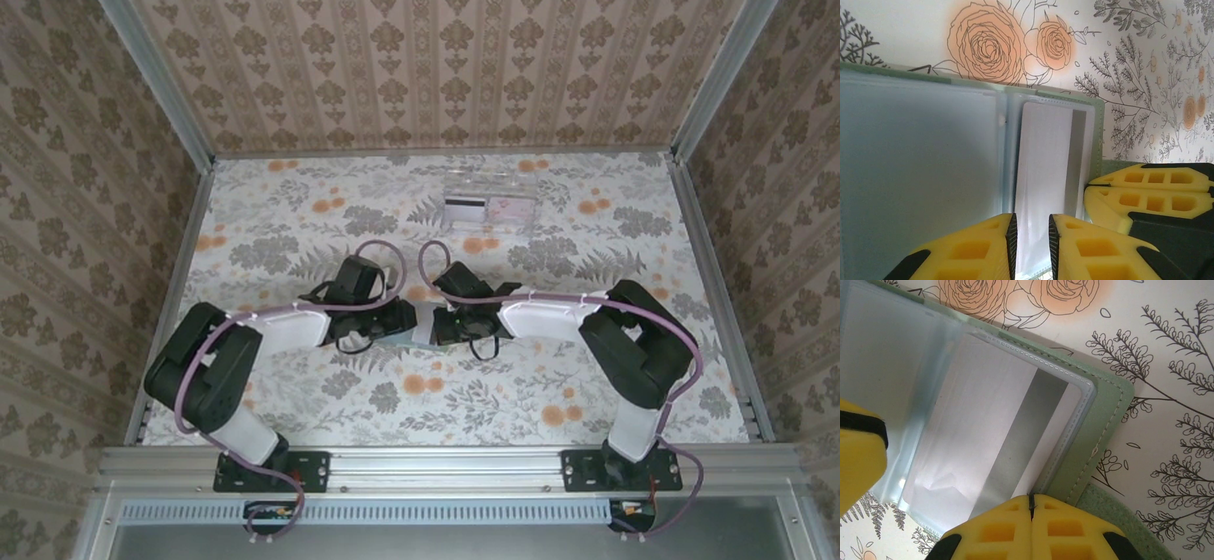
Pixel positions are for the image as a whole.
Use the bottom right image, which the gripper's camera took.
* **the card holder at [1106, 426] z distance from camera:** 8.6 cm
* **nearer to lens (pixel [1086, 304] / pixel [852, 388]):** Pixel [1086, 304]
* **farther target (pixel [1156, 458], pixel [873, 539]):** Pixel [873, 539]
